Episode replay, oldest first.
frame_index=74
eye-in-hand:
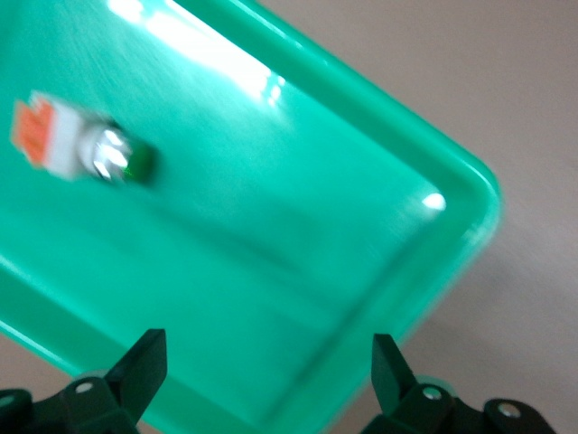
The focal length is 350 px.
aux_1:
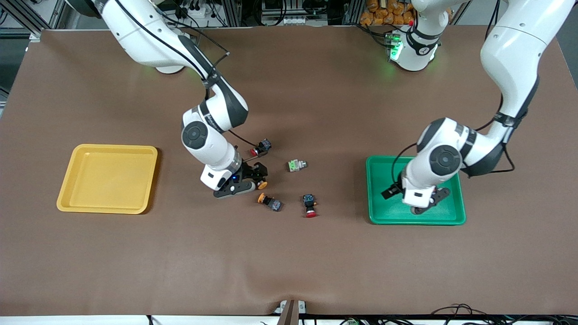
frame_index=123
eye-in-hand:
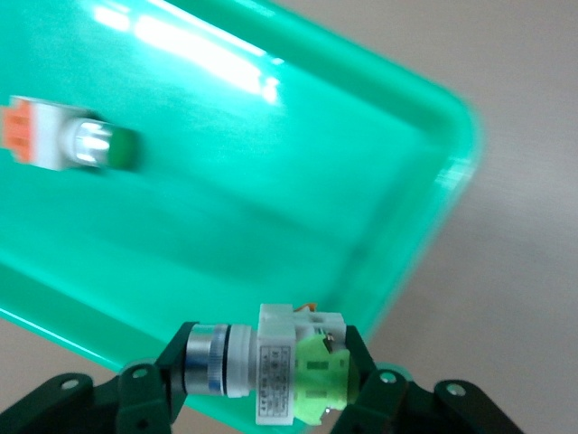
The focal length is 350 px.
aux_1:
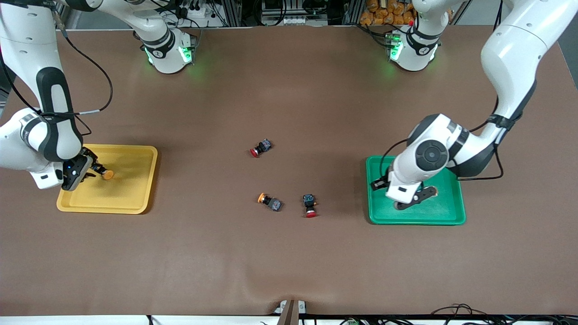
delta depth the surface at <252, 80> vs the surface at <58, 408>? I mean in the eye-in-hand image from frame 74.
About 10.4 centimeters.
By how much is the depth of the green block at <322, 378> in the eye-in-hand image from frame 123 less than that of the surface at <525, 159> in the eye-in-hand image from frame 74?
7.8 centimeters.
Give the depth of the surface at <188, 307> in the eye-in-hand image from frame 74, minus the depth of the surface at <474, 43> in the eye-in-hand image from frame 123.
4.0 centimeters.
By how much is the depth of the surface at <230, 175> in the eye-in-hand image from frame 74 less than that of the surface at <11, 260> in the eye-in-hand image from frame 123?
4.3 centimeters.
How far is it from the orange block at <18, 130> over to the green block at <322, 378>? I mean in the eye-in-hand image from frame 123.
About 21.5 centimeters.
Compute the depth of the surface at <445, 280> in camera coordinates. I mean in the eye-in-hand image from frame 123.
About 23.7 centimeters.
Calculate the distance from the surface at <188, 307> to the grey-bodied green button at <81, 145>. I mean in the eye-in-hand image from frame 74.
About 12.0 centimeters.
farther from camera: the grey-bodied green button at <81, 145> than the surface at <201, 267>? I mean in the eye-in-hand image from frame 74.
No.
